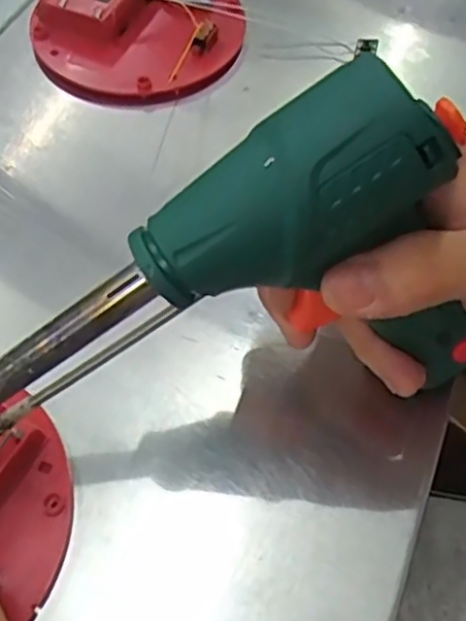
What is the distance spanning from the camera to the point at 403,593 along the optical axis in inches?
13.25

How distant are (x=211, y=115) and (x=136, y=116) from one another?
0.136 feet

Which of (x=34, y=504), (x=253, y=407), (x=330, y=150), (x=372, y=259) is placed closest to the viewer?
(x=330, y=150)

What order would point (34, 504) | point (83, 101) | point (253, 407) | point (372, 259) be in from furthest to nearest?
point (83, 101), point (253, 407), point (34, 504), point (372, 259)

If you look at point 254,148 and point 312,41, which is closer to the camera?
point 254,148

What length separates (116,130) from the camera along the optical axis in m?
0.379

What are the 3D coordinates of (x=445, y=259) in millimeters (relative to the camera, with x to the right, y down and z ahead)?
(61, -15, 199)

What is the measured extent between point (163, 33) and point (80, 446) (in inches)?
10.31

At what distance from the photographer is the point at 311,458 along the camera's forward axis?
13.67 inches

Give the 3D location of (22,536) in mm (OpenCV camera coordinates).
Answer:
(-74, 79, 244)

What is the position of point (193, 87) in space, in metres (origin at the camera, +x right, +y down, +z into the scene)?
(-0.022, -0.125, 0.384)

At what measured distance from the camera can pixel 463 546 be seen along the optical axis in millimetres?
352

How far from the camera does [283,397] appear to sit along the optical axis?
0.338 meters

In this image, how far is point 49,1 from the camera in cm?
38.7

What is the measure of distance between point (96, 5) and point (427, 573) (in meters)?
0.348

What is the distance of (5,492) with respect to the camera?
0.247 metres

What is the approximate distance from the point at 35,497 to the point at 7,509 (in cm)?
1.0

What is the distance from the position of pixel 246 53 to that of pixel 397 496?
26.2 centimetres

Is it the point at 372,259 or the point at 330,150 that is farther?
the point at 372,259

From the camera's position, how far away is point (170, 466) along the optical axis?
1.180 ft

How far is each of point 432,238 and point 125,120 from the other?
0.742 feet

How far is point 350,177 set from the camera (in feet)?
0.581
